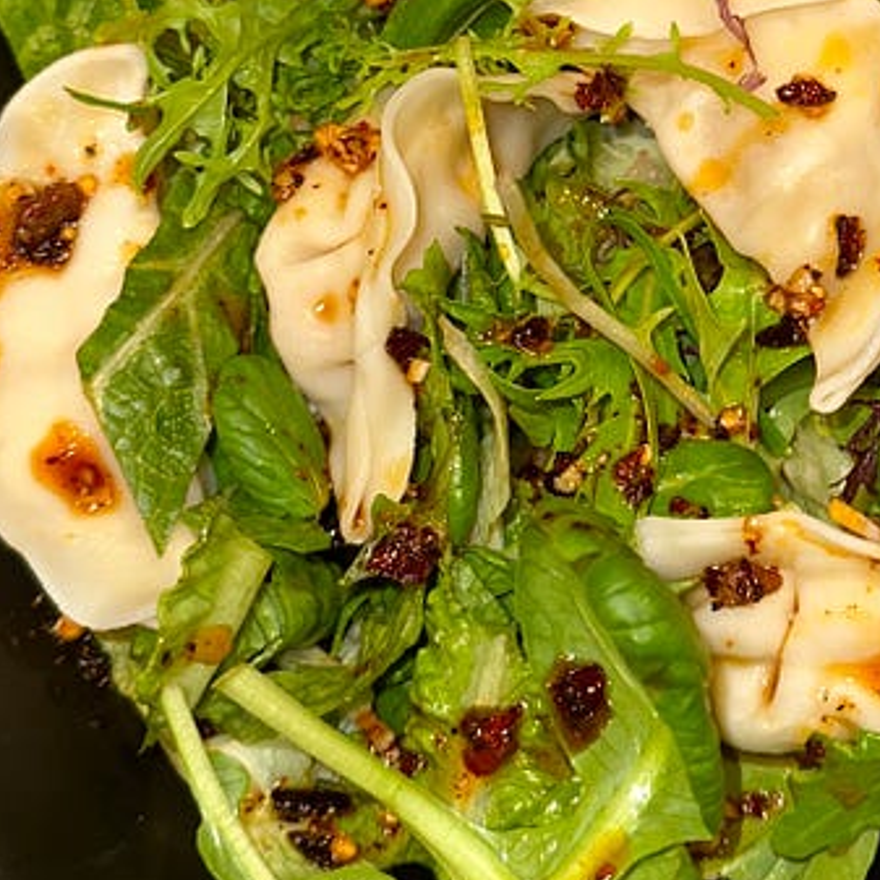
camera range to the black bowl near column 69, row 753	0.45 metres
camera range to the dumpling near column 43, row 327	0.47 metres
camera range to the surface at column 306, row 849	0.43 metres
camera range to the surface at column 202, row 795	0.43 metres
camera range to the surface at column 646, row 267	0.46 metres
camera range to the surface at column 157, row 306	0.46 metres
